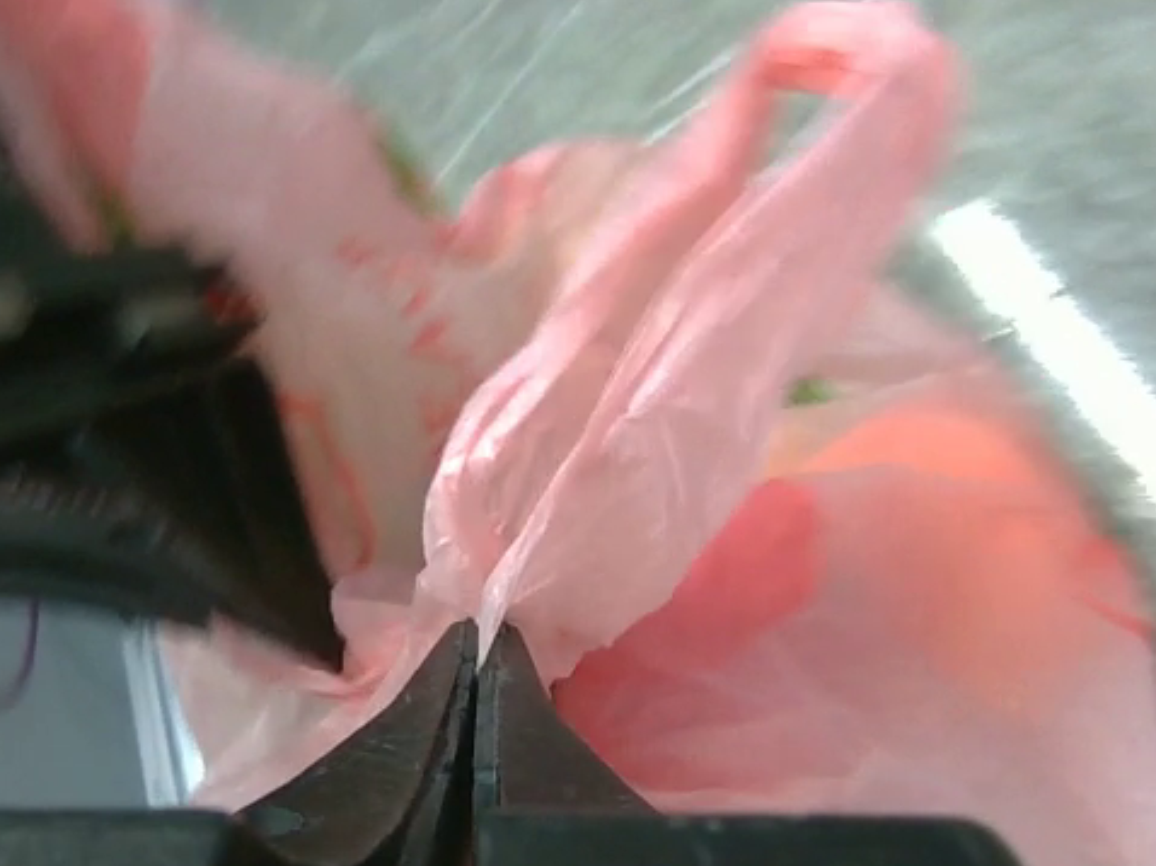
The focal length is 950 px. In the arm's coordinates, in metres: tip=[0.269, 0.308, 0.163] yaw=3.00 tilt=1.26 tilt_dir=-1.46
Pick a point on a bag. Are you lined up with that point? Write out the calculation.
Bag: at (850, 605)
Going straight down, the gripper lands at: (722, 698)
Offset right in the picture ≈ 0.025 m
Offset up in the picture ≈ 0.020 m
Picture right, in the arm's axes = (cos(yaw), sin(yaw)) = (cos(3.00), sin(3.00)) = (-0.990, 0.141)
Picture up, in the arm's axes = (-sin(yaw), cos(yaw)) = (-0.141, -0.990)
Move = offset right × picture right + offset up × picture up = 0.025 × (-0.990, 0.141) + 0.020 × (-0.141, -0.990) = (-0.028, -0.016) m
New position = tip + move = (0.269, 0.308) + (-0.028, -0.016) = (0.241, 0.292) m
Length of the move = √((-0.028)² + (-0.016)²) = 0.032 m
Lined up (within 0.02 m)? 0.032 ≥ 0.02, so no
